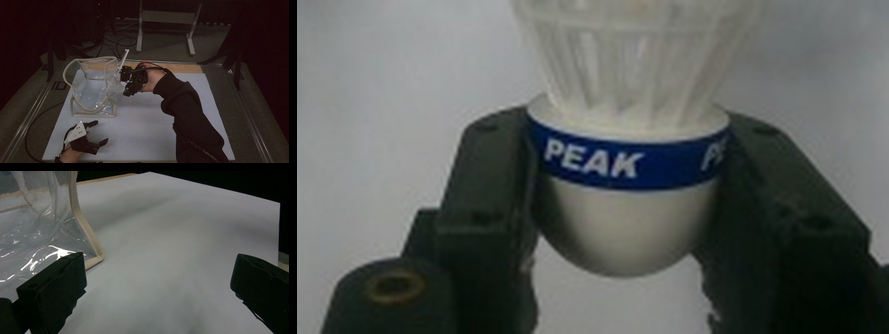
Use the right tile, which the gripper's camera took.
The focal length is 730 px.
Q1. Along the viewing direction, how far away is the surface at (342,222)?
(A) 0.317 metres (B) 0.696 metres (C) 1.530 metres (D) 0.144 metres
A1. A

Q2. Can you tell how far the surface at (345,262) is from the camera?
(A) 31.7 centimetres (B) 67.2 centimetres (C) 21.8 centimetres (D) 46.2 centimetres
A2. A

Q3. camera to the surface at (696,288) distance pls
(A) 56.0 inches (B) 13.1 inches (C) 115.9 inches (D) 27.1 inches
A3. B

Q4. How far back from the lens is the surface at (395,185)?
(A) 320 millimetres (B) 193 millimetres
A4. A

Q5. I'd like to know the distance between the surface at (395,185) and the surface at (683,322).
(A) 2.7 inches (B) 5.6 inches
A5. B

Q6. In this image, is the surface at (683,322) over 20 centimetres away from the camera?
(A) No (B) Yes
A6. B

